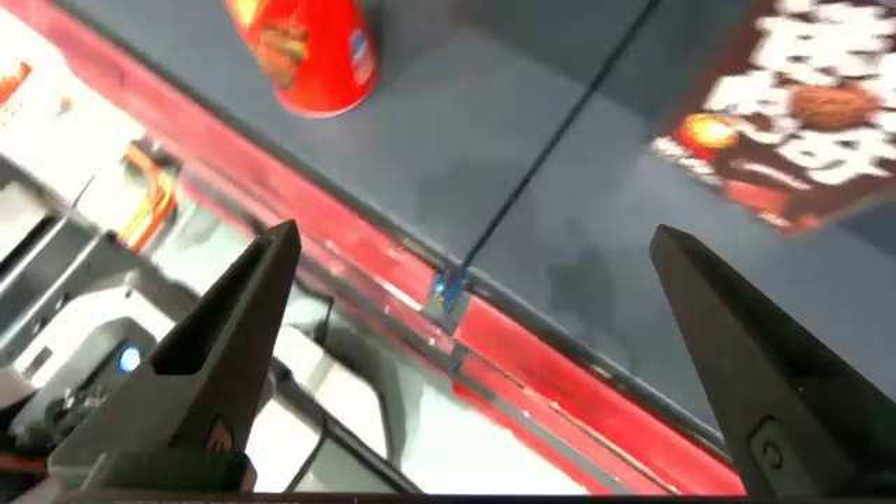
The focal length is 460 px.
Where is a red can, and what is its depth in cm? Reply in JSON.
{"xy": [305, 35], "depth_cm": 22.1}
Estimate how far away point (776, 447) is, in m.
0.07
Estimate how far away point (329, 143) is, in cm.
27.4
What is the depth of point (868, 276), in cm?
24.3
